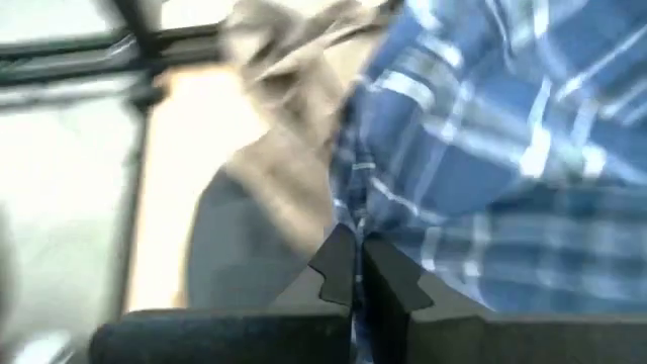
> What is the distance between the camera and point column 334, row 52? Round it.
29 cm
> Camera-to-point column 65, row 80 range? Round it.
43 cm
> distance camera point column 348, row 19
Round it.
33 cm
